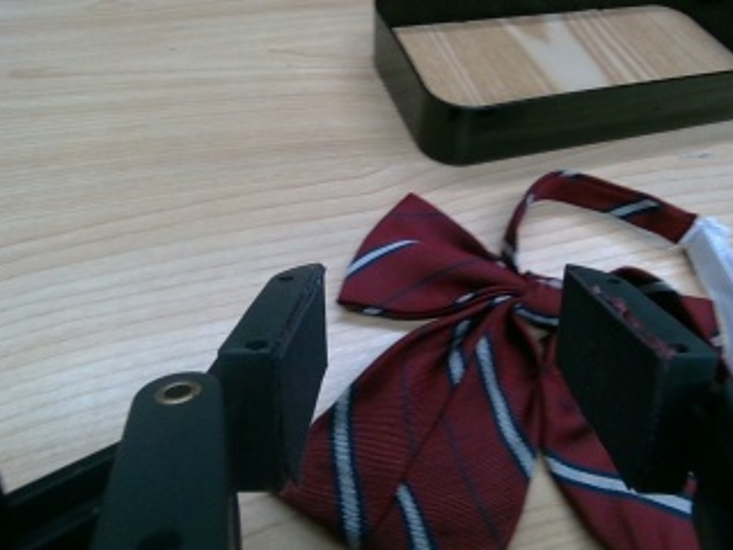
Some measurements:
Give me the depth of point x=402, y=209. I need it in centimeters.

19.1 centimeters, roughly.

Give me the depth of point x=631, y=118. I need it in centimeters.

22.0 centimeters, roughly.

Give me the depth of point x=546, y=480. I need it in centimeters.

14.2 centimeters, roughly.

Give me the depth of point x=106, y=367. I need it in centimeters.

15.6 centimeters, roughly.

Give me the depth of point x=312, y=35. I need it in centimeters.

26.8 centimeters, roughly.

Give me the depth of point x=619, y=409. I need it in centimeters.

7.7 centimeters, roughly.

